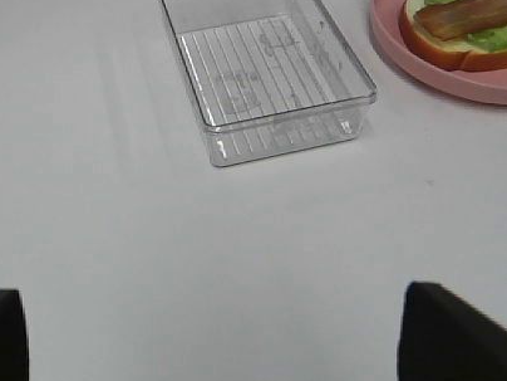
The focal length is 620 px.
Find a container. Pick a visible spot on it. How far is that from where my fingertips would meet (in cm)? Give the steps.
Where the fingertips would meet: pixel (210, 329), depth ≈ 12.1 cm
Container: pixel (279, 86), depth ≈ 53.8 cm
Forward = object depth - fingertip depth = 53.8 - 12.1 = 41.7 cm
Right of the fingertips ≈ 5.9 cm
Down from the fingertips ≈ -10.1 cm
Distance = √(forward² + right² + down²) = √(41.7² + 5.9² + (-10.1)²) = 43.3 cm
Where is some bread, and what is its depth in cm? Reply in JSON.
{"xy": [454, 54], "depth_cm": 52.6}
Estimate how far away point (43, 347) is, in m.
0.383
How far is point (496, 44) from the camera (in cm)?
52.4
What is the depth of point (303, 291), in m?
0.404
